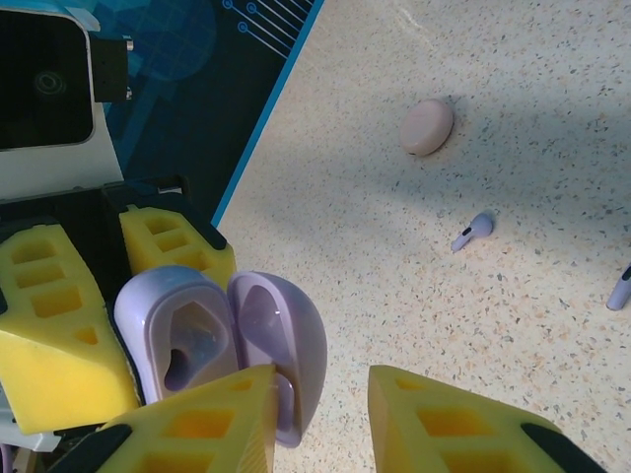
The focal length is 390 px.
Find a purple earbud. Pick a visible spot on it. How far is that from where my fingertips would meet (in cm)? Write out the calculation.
Where the fingertips would meet: at (322, 383), depth ≈ 9.3 cm
Purple earbud: at (480, 227), depth ≈ 25.2 cm
Forward = object depth - fingertip depth = 25.2 - 9.3 = 15.9 cm
Right of the fingertips ≈ 10.6 cm
Down from the fingertips ≈ -4.3 cm
Straight-line distance = √(forward² + right² + down²) = √(15.9² + 10.6² + (-4.3)²) = 19.6 cm
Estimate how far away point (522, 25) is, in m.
0.296
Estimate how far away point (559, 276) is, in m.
0.212
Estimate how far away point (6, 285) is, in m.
0.097
